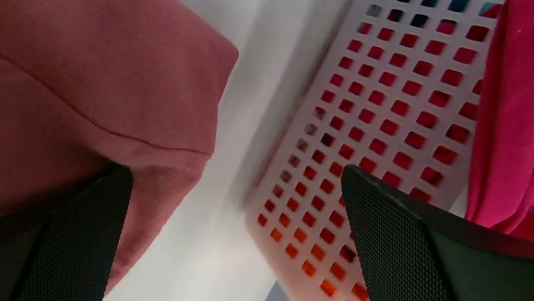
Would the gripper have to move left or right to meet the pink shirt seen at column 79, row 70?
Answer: left
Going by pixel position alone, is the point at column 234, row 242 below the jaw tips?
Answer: yes
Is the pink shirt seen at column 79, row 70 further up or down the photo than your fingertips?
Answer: up
